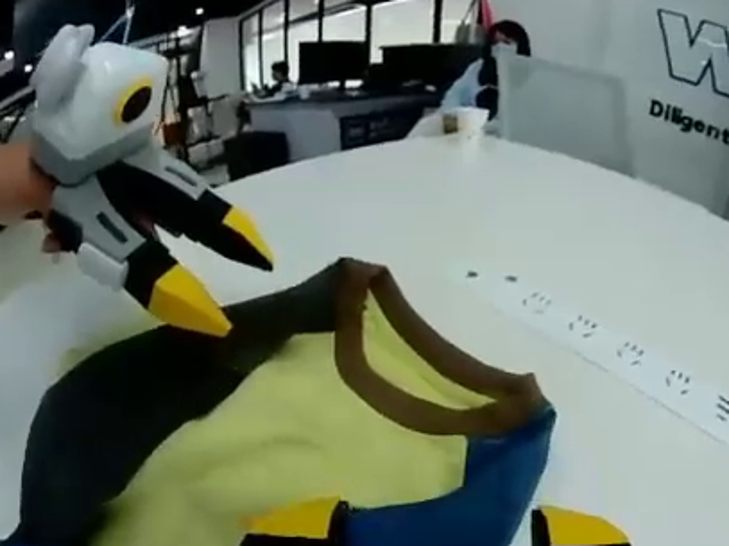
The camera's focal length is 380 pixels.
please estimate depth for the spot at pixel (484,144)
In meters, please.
I'd say 0.803 m.
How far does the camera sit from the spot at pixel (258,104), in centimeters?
The depth is 254.8 cm.
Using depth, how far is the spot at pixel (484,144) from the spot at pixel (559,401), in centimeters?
About 73.5 cm, straight-line.
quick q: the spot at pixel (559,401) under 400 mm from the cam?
Yes
